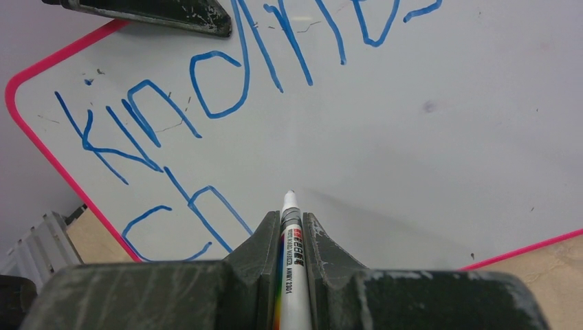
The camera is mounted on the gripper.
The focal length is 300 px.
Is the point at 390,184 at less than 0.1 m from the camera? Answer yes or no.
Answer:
no
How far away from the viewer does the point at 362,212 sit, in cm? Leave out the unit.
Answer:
23
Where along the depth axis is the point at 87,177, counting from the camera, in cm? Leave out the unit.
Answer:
22
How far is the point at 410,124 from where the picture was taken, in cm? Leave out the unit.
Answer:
21
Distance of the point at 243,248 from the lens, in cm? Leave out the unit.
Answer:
10
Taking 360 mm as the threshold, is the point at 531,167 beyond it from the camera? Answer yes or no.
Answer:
no
